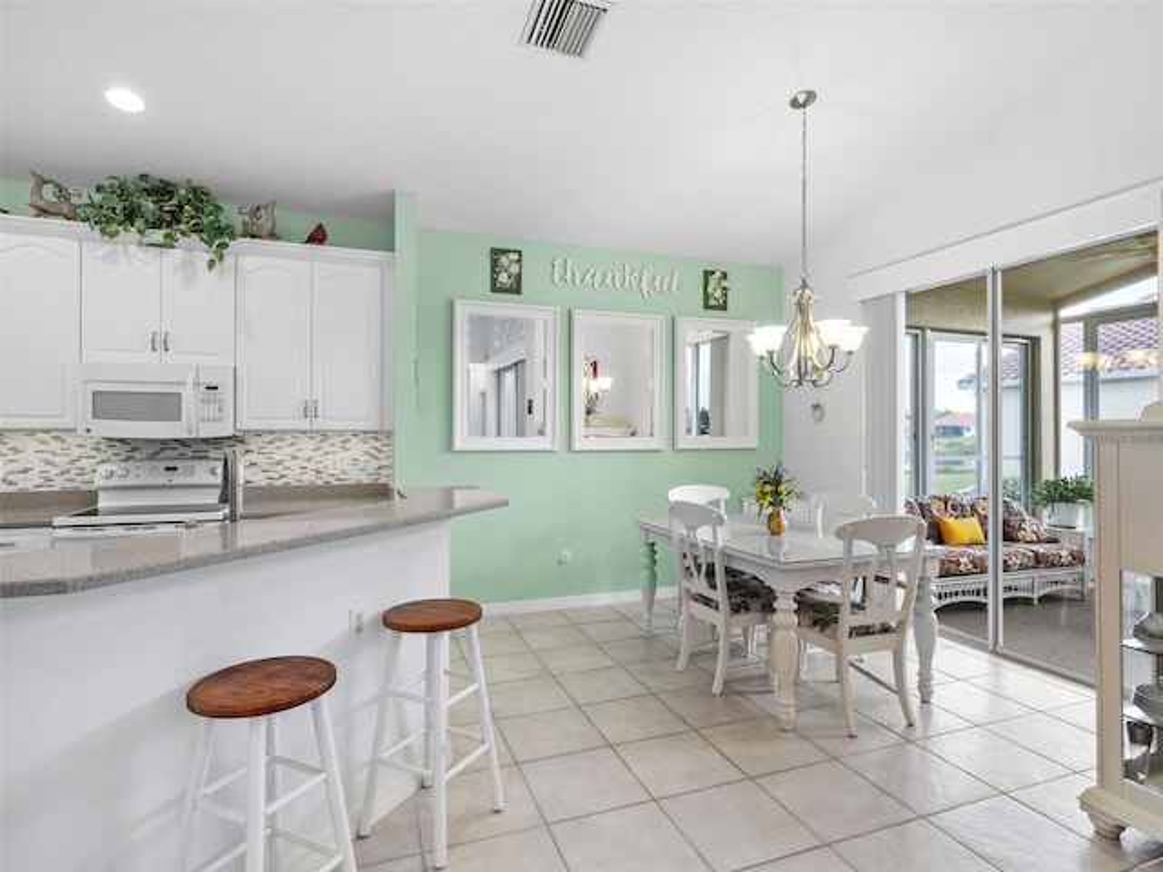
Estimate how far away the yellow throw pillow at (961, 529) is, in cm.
476.6
